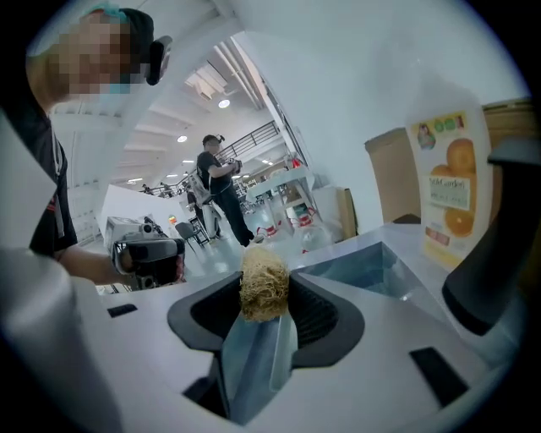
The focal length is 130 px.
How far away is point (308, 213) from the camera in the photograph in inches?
32.28

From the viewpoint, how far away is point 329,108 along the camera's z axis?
0.490m

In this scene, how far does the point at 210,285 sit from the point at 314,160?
1.626 metres

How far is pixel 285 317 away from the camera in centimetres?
25.0

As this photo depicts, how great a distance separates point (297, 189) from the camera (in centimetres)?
131.0

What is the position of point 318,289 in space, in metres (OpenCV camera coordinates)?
(0.028, 0.043, 0.063)

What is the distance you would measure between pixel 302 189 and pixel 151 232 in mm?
1171

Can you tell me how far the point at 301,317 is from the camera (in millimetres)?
72

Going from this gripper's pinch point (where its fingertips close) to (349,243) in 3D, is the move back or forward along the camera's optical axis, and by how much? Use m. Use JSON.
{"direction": "forward", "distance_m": 0.152}

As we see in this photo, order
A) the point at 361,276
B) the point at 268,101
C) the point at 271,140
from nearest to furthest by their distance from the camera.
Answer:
the point at 361,276, the point at 268,101, the point at 271,140

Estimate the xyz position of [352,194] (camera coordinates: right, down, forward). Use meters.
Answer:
(0.528, -0.110, 0.714)

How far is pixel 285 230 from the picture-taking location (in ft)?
3.018

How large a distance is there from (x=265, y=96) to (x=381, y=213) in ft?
21.007

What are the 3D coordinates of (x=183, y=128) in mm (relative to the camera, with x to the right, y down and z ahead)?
(-3838, -3791, 4564)

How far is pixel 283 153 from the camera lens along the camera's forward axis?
589.4 centimetres

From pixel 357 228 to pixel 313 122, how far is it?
85.0 cm

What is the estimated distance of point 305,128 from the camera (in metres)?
1.154

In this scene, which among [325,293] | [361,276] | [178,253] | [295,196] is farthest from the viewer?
[295,196]

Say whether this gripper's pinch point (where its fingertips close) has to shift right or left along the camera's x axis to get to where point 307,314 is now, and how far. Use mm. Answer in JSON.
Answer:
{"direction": "right", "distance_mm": 32}

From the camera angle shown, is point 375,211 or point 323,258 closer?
point 323,258

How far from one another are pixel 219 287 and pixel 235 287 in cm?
1.9

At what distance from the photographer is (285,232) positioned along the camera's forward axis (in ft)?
3.018

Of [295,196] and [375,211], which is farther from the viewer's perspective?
[295,196]

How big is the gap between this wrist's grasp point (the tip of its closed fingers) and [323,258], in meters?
0.205

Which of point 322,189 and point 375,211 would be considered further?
point 322,189

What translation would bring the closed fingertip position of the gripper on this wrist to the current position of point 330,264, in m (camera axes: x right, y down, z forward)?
(0.140, 0.058, 0.141)
